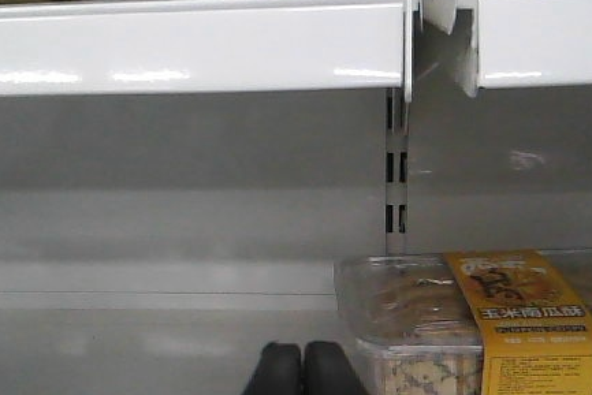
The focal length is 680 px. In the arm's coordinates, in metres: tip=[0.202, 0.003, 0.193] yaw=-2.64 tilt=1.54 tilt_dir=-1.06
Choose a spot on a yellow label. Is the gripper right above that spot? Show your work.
Yellow label: pixel (544, 346)
Where the gripper would land: below the picture
Error right in the picture ≈ 0.146 m
Error up in the picture ≈ 0.250 m
Picture right, in the arm's axes = (cos(yaw), sin(yaw)) = (cos(-2.64), sin(-2.64)) = (-0.877, -0.481)
Picture up, in the arm's axes = (-sin(yaw), cos(yaw)) = (0.481, -0.877)
Move = error right · picture right + error up · picture up = 0.146 · (-0.877, -0.481) + 0.250 · (0.481, -0.877) = (-0.008, -0.289) m
Goal = tip + move = (0.202, 0.003) + (-0.008, -0.289) = (0.194, -0.286) m
Length of the move = √((-0.008)² + (-0.289)²) = 0.289 m
Lined up (within 0.02 m)? 0.289 ≥ 0.02, so no
